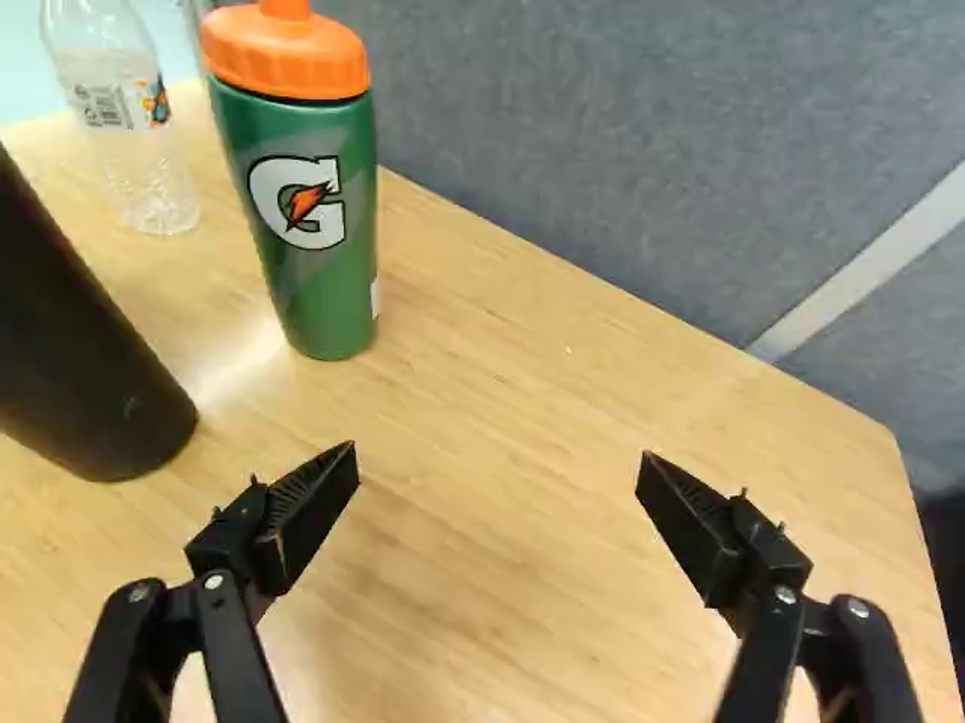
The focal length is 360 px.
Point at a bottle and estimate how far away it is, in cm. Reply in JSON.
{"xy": [287, 68], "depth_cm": 14.4}
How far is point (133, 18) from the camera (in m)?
0.23
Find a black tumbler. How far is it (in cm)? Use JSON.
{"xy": [88, 398], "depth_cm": 16.5}
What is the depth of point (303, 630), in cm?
19.7
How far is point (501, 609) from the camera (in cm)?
22.6
